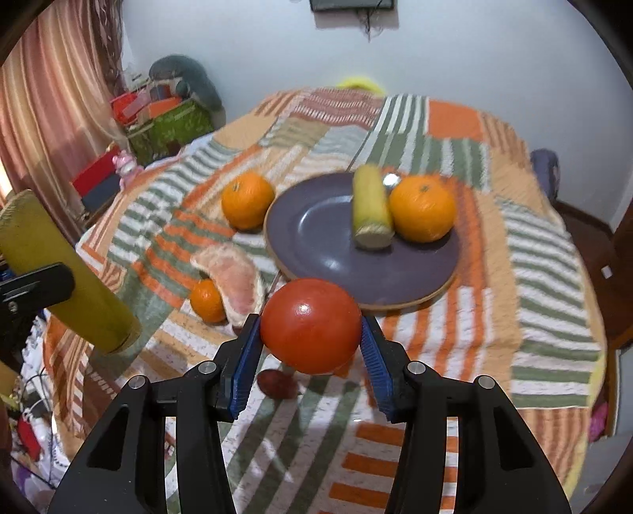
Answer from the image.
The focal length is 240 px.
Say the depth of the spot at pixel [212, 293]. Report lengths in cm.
18.4 centimetres
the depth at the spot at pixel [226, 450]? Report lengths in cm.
12.1 centimetres
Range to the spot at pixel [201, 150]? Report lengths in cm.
37.4 centimetres
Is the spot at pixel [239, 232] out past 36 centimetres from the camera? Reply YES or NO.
NO
